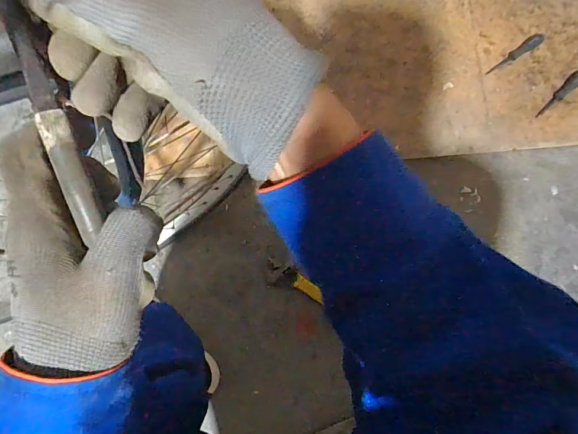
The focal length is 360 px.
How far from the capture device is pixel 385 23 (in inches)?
31.92

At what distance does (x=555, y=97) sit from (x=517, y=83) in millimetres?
80

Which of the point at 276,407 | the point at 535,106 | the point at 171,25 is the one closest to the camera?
the point at 171,25

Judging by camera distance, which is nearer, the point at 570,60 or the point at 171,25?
the point at 171,25

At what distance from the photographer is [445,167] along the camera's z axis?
0.78m

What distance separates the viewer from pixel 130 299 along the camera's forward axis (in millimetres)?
174

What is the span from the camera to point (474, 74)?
0.79 meters

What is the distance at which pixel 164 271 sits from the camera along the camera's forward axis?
749mm

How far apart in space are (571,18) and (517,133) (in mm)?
298

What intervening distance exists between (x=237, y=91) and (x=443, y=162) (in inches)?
28.55

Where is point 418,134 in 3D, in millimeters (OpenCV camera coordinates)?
(274, -174, 774)

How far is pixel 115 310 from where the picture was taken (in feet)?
0.55

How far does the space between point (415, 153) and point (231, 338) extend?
0.55 metres

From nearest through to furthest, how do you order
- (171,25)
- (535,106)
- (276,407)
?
(171,25) < (276,407) < (535,106)

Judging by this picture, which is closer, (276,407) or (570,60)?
(276,407)

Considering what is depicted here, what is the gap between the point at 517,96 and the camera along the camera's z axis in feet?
2.55

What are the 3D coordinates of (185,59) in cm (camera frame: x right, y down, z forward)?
(-4.0, -6.0, 13.5)

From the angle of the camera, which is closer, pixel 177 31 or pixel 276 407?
pixel 177 31

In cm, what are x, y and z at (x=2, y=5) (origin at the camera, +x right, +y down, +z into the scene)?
(-12.0, -8.8, 14.3)

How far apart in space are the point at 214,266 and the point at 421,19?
70.9cm

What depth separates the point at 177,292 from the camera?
0.75 meters

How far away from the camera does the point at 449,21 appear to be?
802 millimetres

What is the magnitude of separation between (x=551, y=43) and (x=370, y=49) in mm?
389
